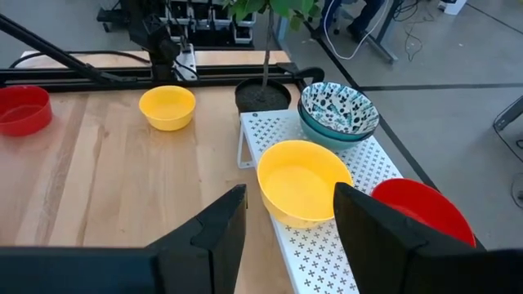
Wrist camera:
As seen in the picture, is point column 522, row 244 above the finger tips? No.
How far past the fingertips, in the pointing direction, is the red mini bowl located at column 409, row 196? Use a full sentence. Along the tool axis, the red mini bowl located at column 409, row 196 sits beyond the tool tip by 8.3in.
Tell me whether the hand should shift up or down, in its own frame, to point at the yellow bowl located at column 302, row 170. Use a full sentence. In the gripper frame, the vertical direction toward the yellow bowl located at column 302, row 170 is down.
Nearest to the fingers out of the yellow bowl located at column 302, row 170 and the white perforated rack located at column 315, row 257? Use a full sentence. When the yellow bowl located at column 302, row 170 and the white perforated rack located at column 315, row 257 are compared by distance to the fingertips, the closer is the white perforated rack.
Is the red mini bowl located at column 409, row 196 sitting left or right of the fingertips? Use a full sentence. With the gripper as reference, the red mini bowl located at column 409, row 196 sits to the right.
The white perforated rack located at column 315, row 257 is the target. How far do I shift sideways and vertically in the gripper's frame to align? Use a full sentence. To center the white perforated rack located at column 315, row 257 on the tool axis, the gripper moves 1.9in right and 6.6in down.
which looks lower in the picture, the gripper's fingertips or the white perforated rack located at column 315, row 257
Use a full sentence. The white perforated rack located at column 315, row 257 is lower in the picture.
